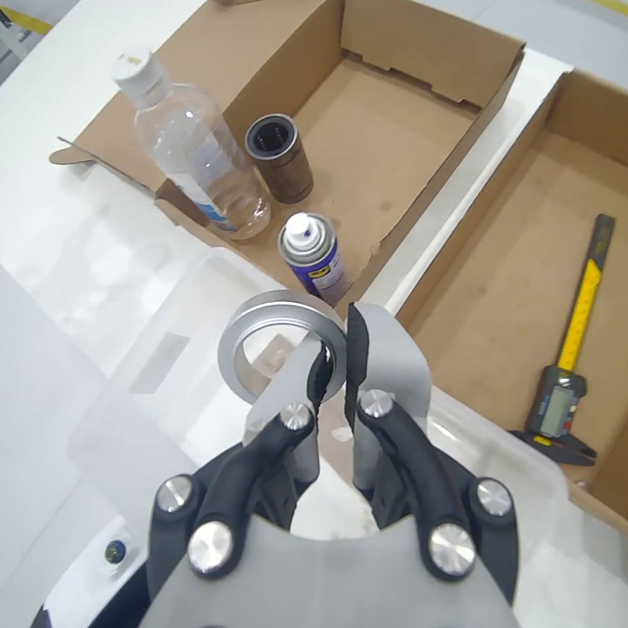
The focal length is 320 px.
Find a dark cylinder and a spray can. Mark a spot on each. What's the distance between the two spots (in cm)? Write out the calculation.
Dark cylinder: pixel (283, 157), depth ≈ 28.6 cm
Spray can: pixel (310, 260), depth ≈ 23.2 cm
Gap across the image ≈ 11.2 cm
Depth gap = 28.6 - 23.2 = 5.4 cm
Straight-line distance = √(gap across the image² + depth gap²) = √(11.2² + 5.4²) = 12.4 cm
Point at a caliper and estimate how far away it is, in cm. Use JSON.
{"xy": [578, 330], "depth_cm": 27.3}
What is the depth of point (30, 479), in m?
1.10
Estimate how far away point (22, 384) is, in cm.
118.4
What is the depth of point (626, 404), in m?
0.26
